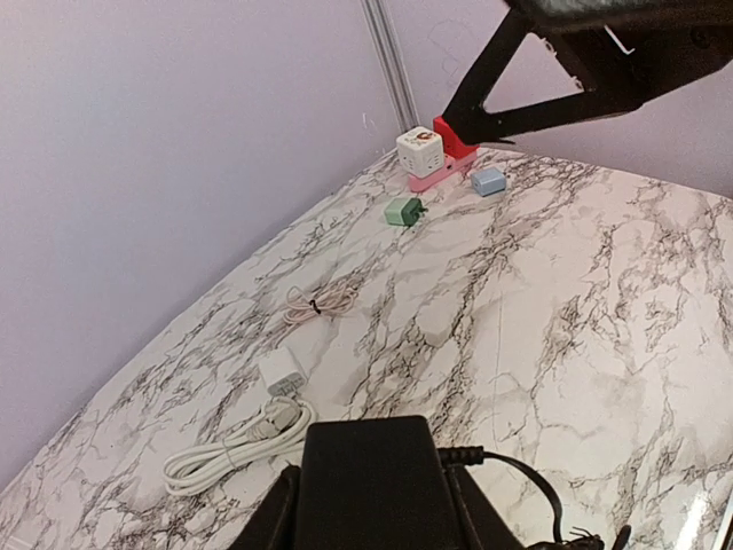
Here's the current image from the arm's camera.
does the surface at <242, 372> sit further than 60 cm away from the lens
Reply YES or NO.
NO
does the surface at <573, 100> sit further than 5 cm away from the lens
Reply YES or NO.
YES
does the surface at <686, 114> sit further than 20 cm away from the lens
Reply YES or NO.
YES
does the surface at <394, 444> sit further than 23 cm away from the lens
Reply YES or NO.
NO
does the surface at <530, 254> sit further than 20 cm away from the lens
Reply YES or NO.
YES
